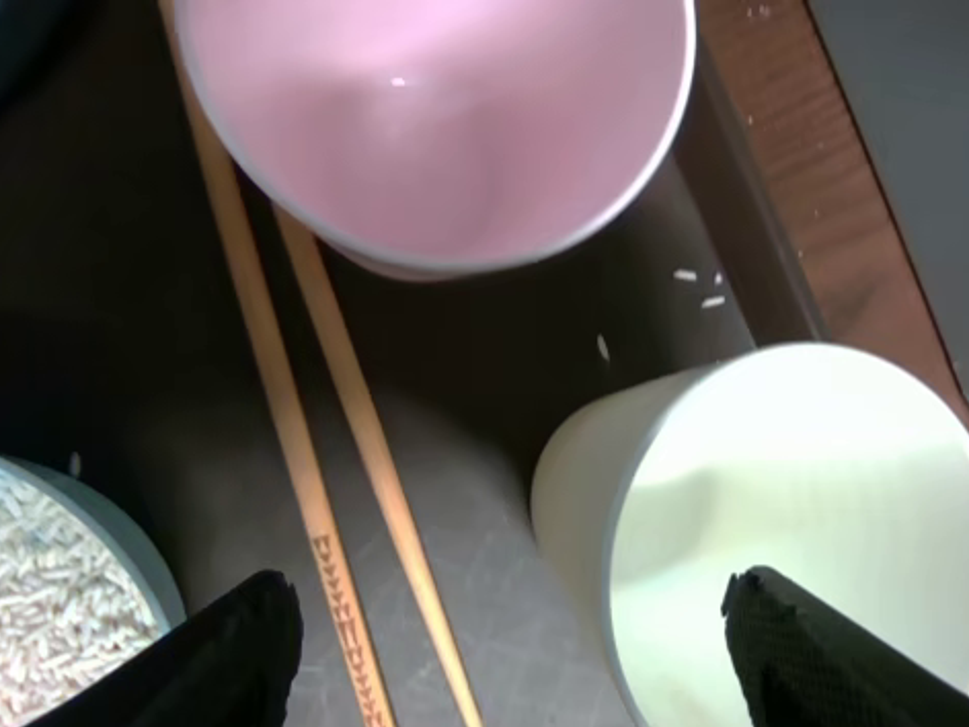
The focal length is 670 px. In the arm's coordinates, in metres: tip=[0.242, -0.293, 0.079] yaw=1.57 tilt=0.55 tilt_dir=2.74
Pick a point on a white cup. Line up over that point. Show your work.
White cup: pixel (787, 461)
Where the gripper would land: (430, 510)
Offset right in the picture: about 0.076 m
Offset up in the picture: about 0.016 m
Picture right, in the arm's axes = (cos(yaw), sin(yaw)) = (cos(1.57), sin(1.57)) = (0.001, 1.000)
Picture up, in the arm's axes = (-sin(yaw), cos(yaw)) = (-1.000, 0.001)
Move = offset right * picture right + offset up * picture up = 0.076 * (0.001, 1.000) + 0.016 * (-1.000, 0.001) = (-0.016, 0.076) m
Target = tip + move = (0.242, -0.293) + (-0.016, 0.076) = (0.226, -0.217) m
Distance to move = sqrt((-0.016)^2 + 0.076^2) = 0.078 m
Lined up before moving (within 0.02 m)? 0.078 >= 0.02, so no
